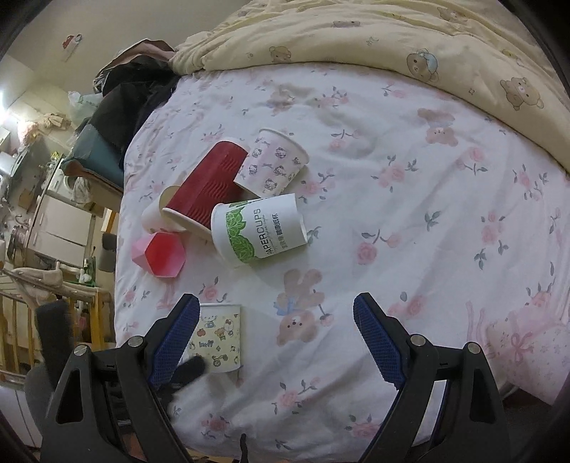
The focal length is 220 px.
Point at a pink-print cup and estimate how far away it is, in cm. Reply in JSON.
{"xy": [274, 164], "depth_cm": 22.3}
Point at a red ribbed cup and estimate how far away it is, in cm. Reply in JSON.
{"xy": [210, 192], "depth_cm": 24.2}
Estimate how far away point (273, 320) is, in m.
0.215
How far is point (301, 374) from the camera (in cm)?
17.6
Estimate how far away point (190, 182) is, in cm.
24.8
